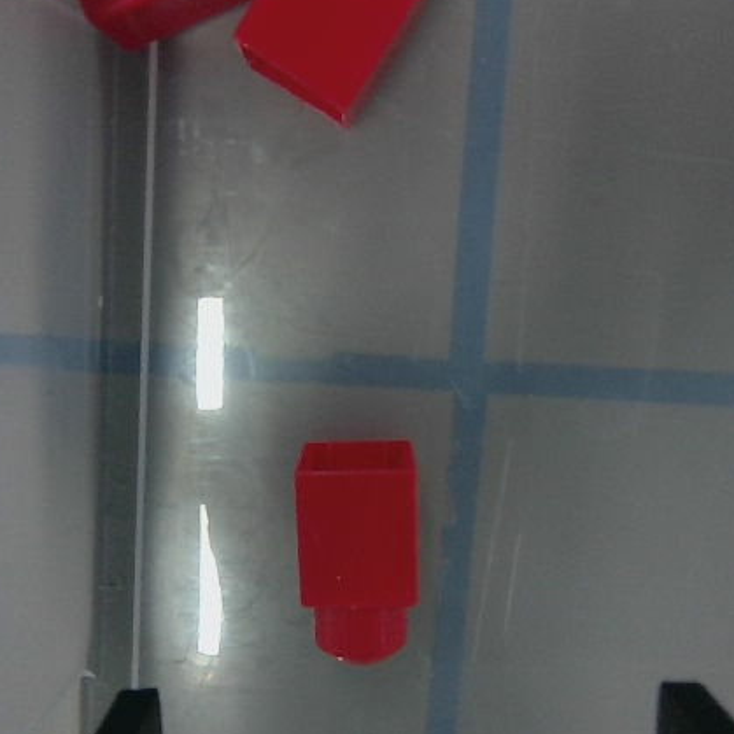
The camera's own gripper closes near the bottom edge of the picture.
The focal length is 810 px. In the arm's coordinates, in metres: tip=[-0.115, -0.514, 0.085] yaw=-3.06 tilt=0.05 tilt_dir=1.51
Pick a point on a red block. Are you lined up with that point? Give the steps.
Red block: at (358, 549)
Going straight down, the gripper lands at: (392, 604)
Offset right in the picture ~ -0.008 m
Offset up in the picture ~ 0.016 m
Picture right, in the arm's axes = (cos(yaw), sin(yaw)) = (cos(-3.06), sin(-3.06)) = (-0.997, -0.082)
Picture up, in the arm's axes = (-sin(yaw), cos(yaw)) = (0.082, -0.997)
Move = offset right * picture right + offset up * picture up = -0.008 * (-0.997, -0.082) + 0.016 * (0.082, -0.997) = (0.009, -0.015) m
New position = tip + move = (-0.115, -0.514) + (0.009, -0.015) = (-0.106, -0.529) m
Length of the move = sqrt(0.009**2 + (-0.015)**2) = 0.017 m
Lined up (within 0.02 m)? 0.017 < 0.02, so yes
